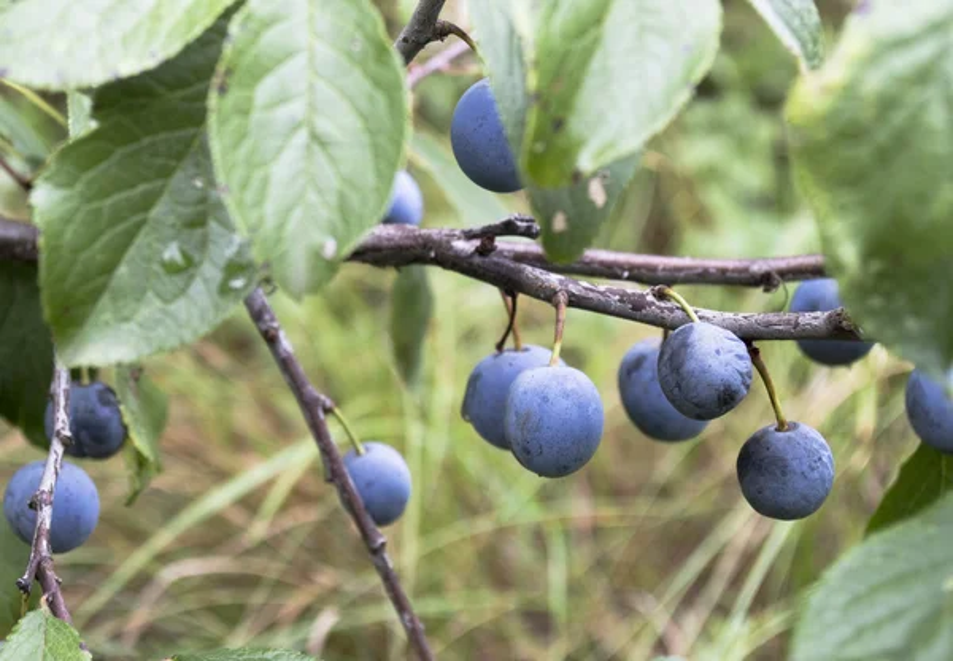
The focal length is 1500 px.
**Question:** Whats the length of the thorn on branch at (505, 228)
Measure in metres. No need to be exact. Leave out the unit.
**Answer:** 0.01

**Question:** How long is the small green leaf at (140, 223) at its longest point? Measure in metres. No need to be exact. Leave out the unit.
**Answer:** 0.04

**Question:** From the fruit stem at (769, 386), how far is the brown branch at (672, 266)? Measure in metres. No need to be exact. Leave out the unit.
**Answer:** 0.04

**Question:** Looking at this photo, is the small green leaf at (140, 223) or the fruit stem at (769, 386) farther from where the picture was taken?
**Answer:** fruit stem

